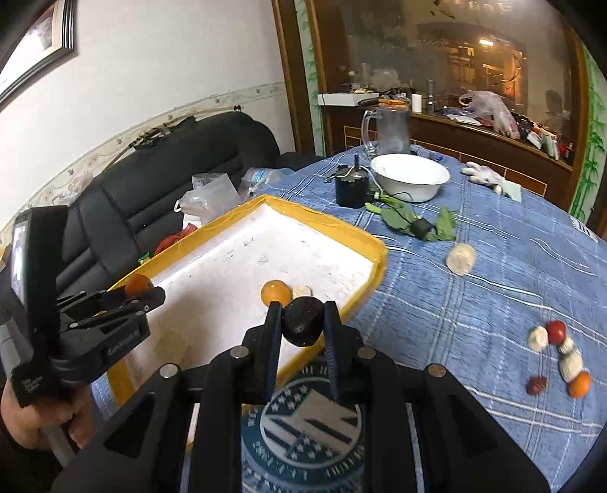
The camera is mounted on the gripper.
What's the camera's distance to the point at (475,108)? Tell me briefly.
574 mm or so.
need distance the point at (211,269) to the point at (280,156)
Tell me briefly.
It's about 1057 mm.
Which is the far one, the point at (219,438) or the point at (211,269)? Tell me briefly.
I think the point at (211,269).
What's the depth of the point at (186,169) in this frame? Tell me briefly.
Roughly 865 mm.
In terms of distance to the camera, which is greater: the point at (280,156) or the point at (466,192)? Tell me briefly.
The point at (280,156) sits farther back.
